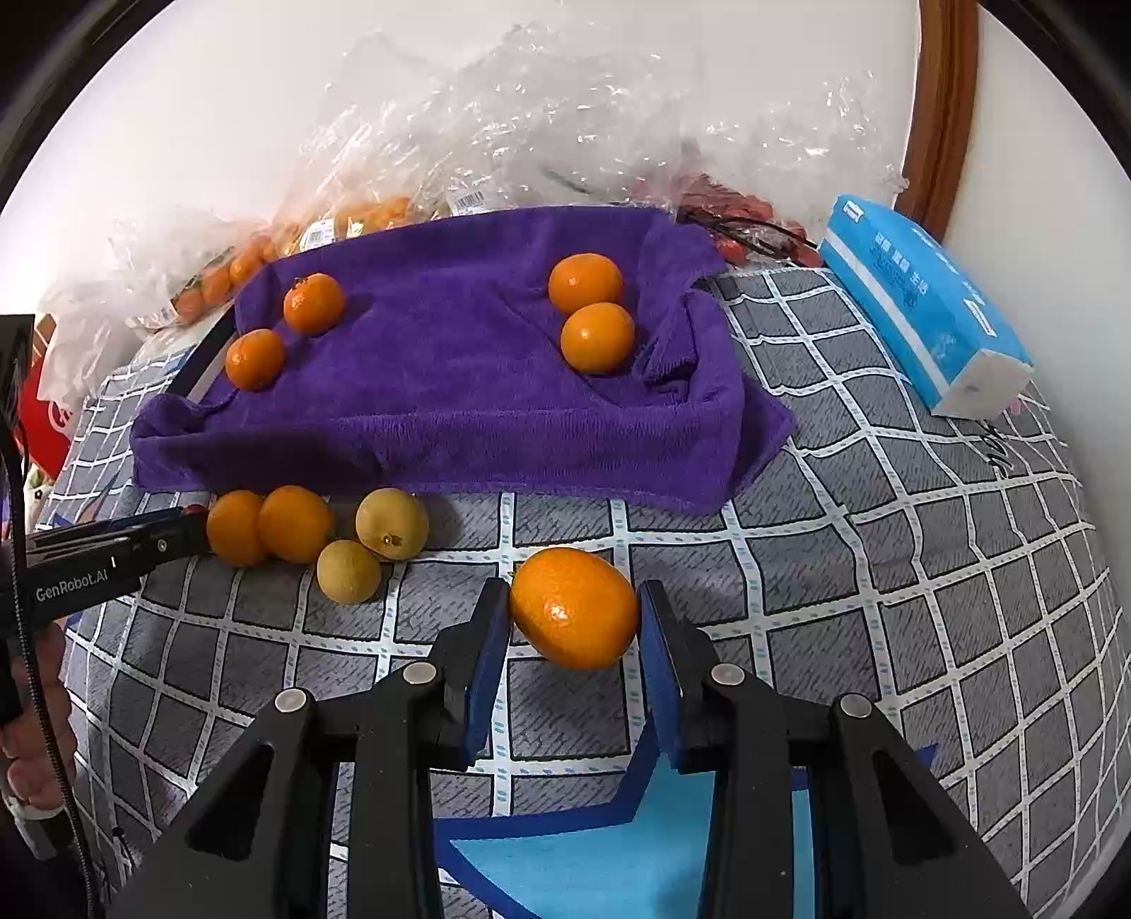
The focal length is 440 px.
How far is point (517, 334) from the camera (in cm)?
21.9
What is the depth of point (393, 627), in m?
0.139
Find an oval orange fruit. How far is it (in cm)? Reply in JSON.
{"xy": [575, 607], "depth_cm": 10.0}
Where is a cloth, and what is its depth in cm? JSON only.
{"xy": [442, 384], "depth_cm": 20.3}
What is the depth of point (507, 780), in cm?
10.9
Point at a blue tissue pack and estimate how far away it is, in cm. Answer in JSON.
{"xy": [874, 237], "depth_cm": 18.8}
